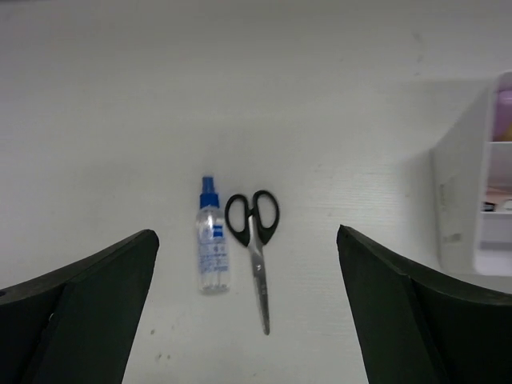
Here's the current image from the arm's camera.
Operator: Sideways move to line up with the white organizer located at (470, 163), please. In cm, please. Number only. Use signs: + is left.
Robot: -18.5
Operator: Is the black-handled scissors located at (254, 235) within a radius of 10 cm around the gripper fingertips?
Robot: no
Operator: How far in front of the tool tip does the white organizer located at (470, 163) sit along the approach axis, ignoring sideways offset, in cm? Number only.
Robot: 10.7
